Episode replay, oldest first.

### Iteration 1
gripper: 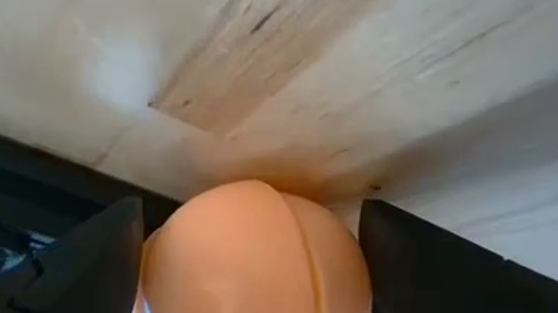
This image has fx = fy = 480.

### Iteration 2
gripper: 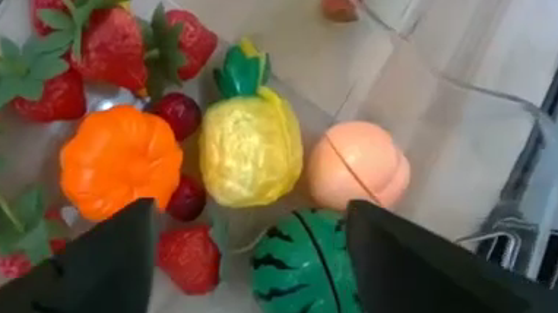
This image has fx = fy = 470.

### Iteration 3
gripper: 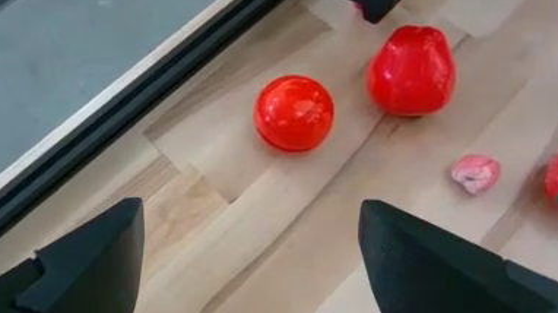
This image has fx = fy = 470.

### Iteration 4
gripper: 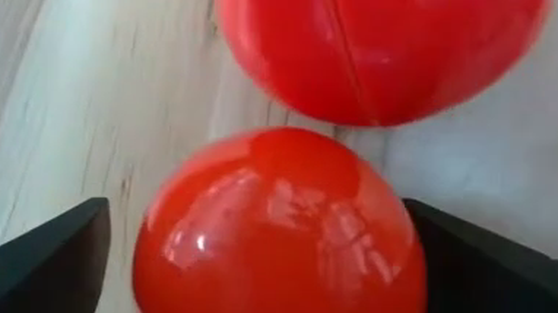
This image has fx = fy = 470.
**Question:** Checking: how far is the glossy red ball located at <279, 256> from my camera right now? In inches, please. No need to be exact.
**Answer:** 3

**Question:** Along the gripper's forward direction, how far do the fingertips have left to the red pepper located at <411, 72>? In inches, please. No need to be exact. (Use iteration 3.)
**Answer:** 8

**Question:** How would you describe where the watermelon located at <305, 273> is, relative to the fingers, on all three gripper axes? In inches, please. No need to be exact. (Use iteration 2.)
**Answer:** right: 1, down: 3, forward: 3

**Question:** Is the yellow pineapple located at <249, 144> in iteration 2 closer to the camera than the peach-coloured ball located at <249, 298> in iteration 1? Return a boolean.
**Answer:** false

